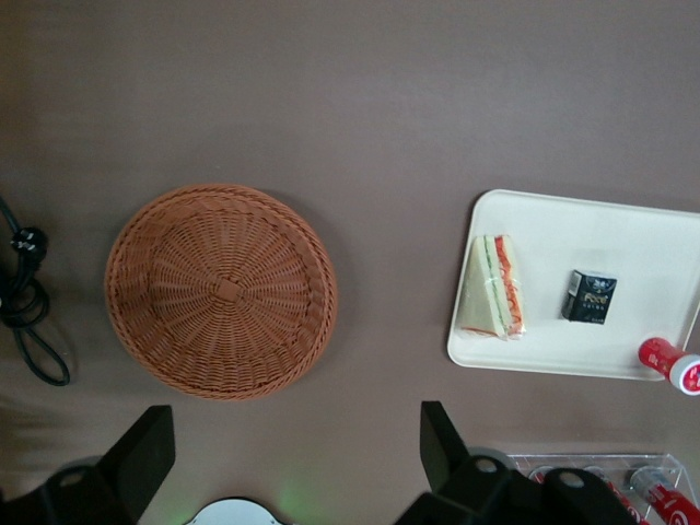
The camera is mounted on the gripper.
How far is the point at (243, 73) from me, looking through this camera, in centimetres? About 52.3 centimetres.
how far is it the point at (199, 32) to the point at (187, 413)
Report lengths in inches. About 20.8 inches.
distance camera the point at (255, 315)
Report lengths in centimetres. About 59.9 centimetres.
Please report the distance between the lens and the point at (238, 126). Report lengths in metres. About 0.539 metres.
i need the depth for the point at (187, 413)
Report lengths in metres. About 0.643 metres.
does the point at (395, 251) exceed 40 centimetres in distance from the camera Yes.
